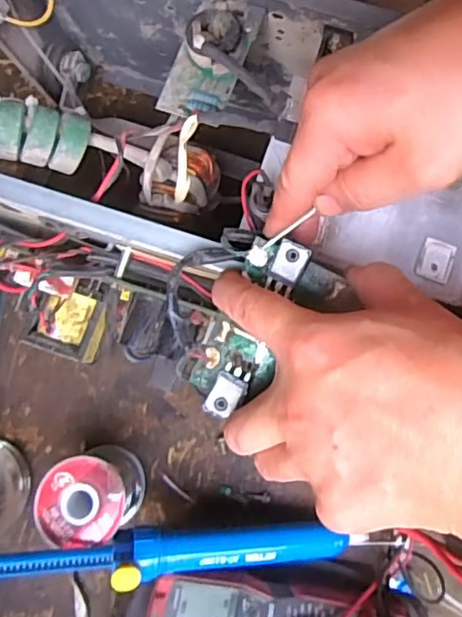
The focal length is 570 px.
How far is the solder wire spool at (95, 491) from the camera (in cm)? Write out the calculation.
Edges: (33, 496), (144, 496)
Actual size ≈ 8.5 cm
Apparent size = 144 − 33 = 111 px
Distance = focal length × actual size / apparent size = 570 × 8.5 / 111 = 43.6 cm
